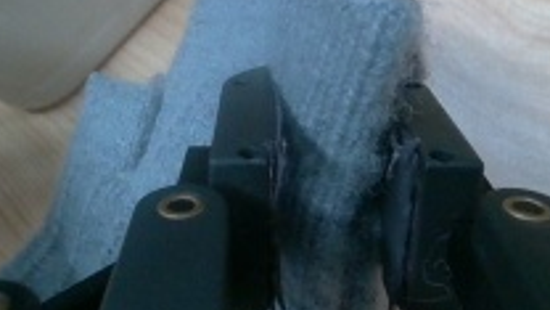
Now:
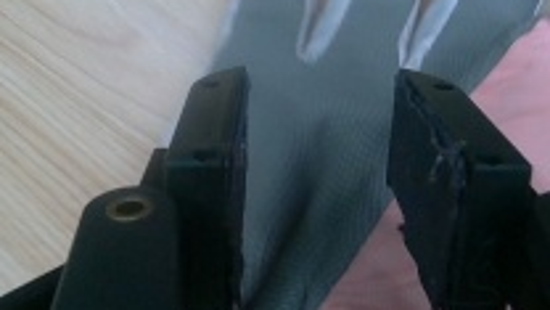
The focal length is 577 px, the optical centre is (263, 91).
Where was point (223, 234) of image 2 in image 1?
on the gripper
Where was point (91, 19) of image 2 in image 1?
out of view
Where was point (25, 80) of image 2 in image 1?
out of view
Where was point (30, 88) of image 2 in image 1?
out of view
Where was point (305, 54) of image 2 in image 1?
out of view
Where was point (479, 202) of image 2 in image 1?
on the gripper
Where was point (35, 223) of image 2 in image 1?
out of view
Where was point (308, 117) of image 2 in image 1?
out of view
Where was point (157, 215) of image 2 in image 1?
on the gripper
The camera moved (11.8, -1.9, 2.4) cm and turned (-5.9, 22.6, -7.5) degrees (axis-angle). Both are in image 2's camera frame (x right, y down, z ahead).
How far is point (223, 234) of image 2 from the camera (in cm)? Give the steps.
Same point in image 1: it moves with the camera, so can't triangulate
Depth by eye ≈ 7.5 cm
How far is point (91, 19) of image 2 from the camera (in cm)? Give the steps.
Same point in image 1: out of view, so can't triangulate
Depth by eye ≈ 18.5 cm
